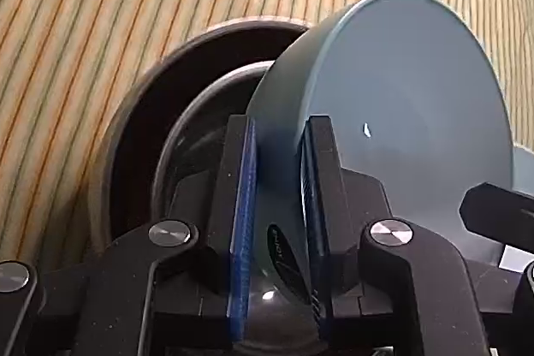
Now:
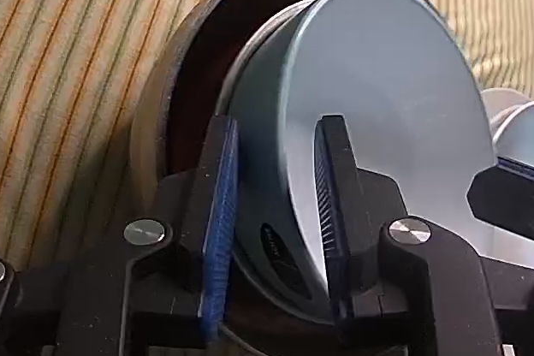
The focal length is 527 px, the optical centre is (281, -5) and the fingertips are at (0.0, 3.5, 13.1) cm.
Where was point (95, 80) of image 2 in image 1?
[62, 140]
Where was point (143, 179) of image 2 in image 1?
[97, 235]
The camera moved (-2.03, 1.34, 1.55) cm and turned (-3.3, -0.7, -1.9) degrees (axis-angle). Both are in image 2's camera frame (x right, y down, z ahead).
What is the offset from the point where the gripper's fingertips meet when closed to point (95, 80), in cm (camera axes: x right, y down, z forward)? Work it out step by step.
Match in image 1: (62, 140)
Lens distortion: too large to triangulate
Estimated depth ≈ 19.1 cm
Right of the camera ≈ -7.1 cm
Down from the camera ≈ 3.2 cm
From the fingertips = (right, down, depth) - fingertips = (-7.1, 3.2, 19.1) - (0.0, 3.5, 13.1) = (-7.1, -0.3, 6.0) cm
Is that point where the fingertips would close? no
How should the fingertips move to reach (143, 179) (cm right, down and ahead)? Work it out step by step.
Match in image 1: (97, 235)
Lens distortion: too large to triangulate
Estimated depth ≈ 13.2 cm
Right of the camera ≈ -3.7 cm
Down from the camera ≈ 4.9 cm
From the fingertips = (right, down, depth) - fingertips = (-3.7, 4.9, 13.2) - (0.0, 3.5, 13.1) = (-3.7, 1.4, 0.1) cm
Is that point where the fingertips would close? maybe
